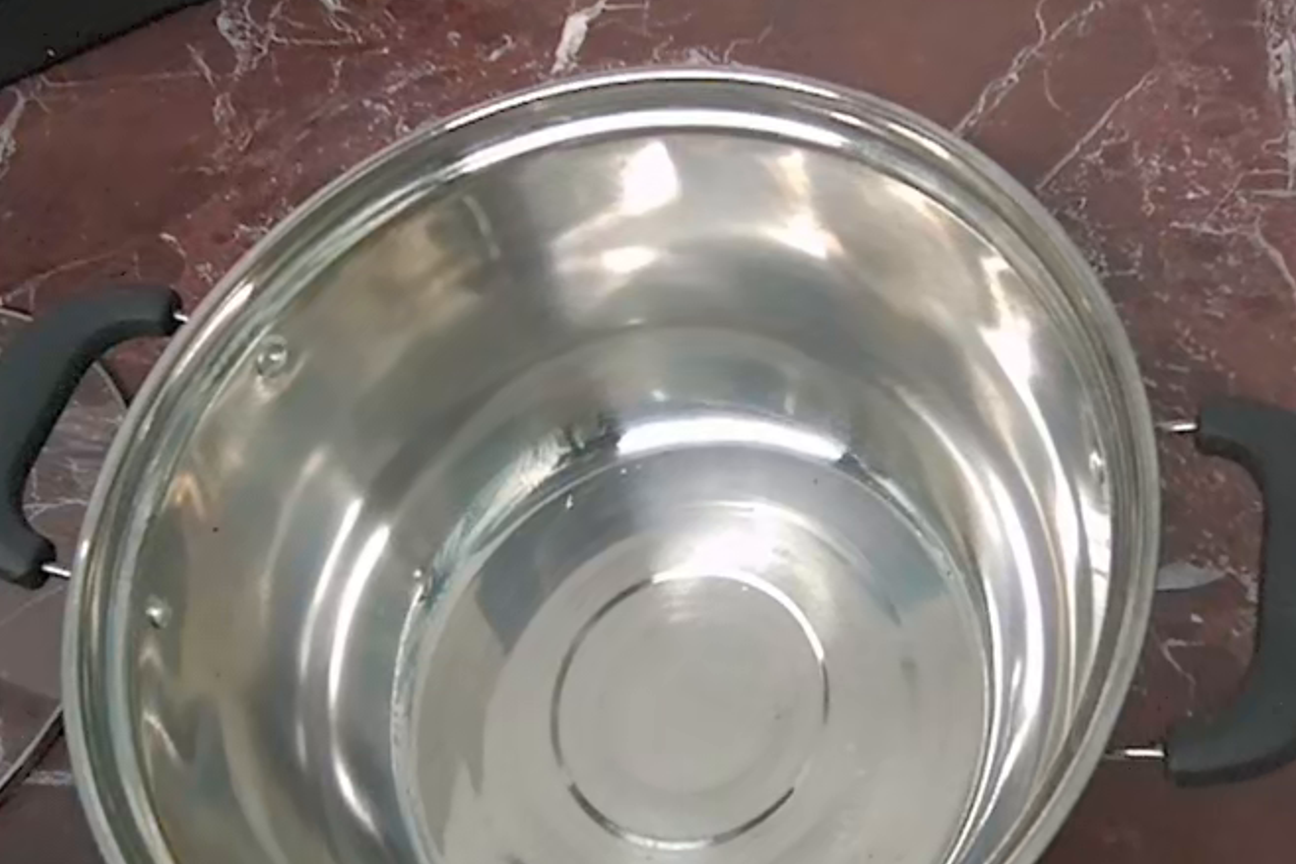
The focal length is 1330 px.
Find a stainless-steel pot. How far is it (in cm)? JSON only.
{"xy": [615, 577], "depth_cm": 43.7}
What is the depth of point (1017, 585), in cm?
36.3
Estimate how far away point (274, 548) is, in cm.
37.8
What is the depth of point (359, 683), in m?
0.406
